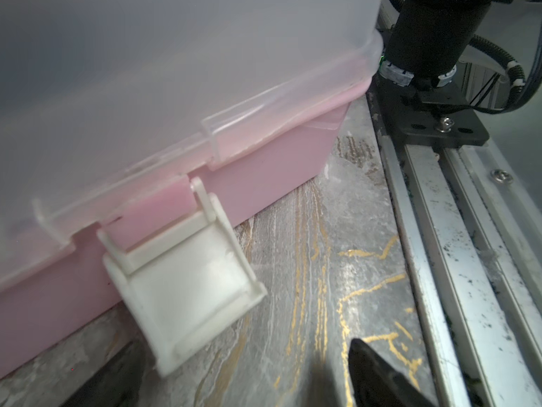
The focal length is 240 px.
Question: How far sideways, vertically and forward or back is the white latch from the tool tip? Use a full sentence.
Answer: My fingers reach the white latch once I move 1.0 inches left, 0.5 inches up and 0.3 inches forward.

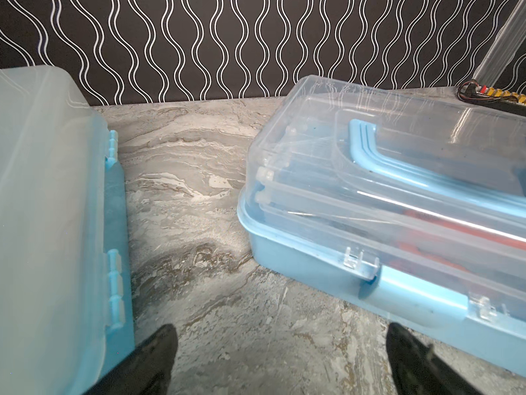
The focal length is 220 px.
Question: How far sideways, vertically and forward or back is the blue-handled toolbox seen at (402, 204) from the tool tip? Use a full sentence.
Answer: My fingers reach the blue-handled toolbox seen at (402, 204) once I move 3.1 inches right, 0.5 inches up and 2.4 inches forward.

